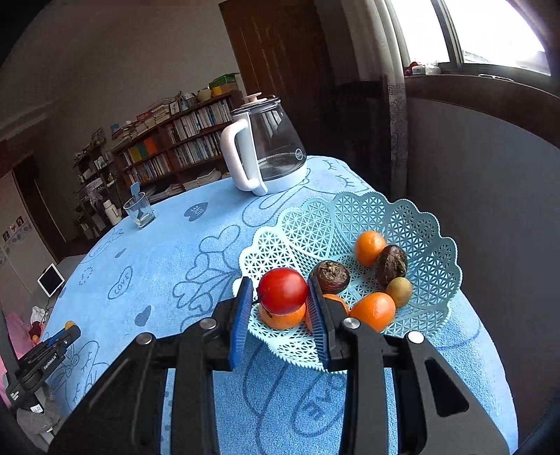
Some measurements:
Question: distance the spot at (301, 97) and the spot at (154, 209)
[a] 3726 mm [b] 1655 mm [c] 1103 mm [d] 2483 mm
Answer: [b]

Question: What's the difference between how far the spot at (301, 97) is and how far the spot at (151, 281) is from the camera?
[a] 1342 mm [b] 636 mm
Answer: [a]

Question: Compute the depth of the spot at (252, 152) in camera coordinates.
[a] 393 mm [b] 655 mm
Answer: [a]

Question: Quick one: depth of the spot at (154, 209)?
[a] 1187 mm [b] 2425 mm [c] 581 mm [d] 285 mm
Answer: [c]

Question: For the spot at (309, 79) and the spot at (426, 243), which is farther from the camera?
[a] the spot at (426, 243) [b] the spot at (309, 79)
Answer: [b]

